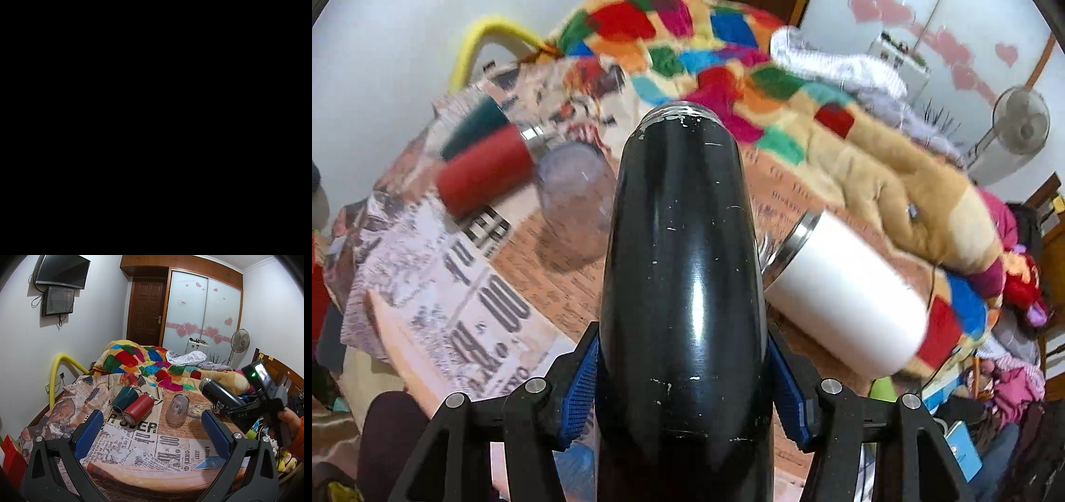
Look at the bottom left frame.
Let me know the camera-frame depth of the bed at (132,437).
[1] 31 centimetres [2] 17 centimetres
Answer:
[1] 31 centimetres
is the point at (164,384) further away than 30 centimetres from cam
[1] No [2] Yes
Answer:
[2] Yes
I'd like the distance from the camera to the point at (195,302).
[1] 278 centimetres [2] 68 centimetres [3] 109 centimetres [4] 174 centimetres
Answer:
[4] 174 centimetres
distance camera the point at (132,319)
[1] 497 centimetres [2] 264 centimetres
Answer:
[2] 264 centimetres
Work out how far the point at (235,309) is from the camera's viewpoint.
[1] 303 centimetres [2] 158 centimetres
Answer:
[2] 158 centimetres
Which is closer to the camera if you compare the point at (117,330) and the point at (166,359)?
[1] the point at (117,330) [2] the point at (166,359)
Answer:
[2] the point at (166,359)
